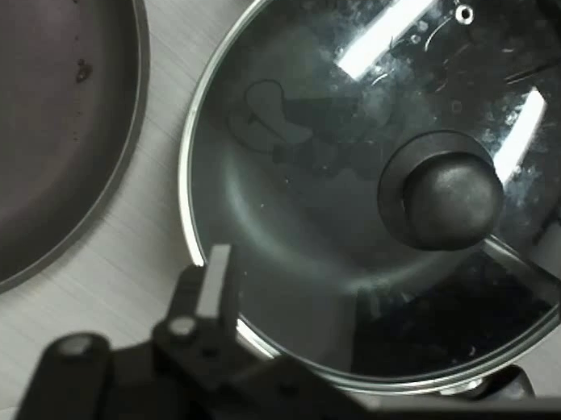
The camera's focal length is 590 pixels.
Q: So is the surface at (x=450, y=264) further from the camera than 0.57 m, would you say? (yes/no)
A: No.
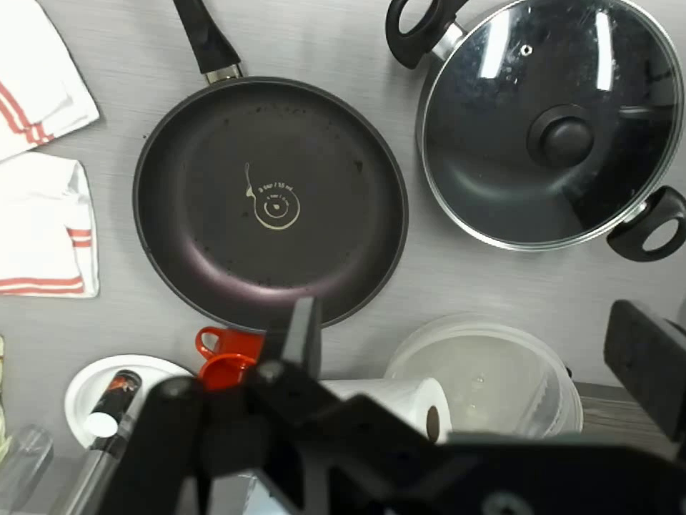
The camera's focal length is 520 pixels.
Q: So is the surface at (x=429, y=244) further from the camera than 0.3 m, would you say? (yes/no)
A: Yes.
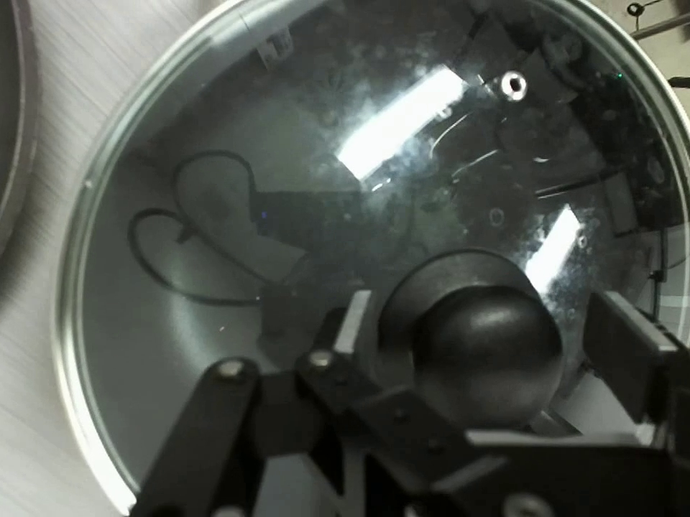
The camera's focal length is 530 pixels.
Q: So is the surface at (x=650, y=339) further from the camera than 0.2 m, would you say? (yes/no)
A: No.
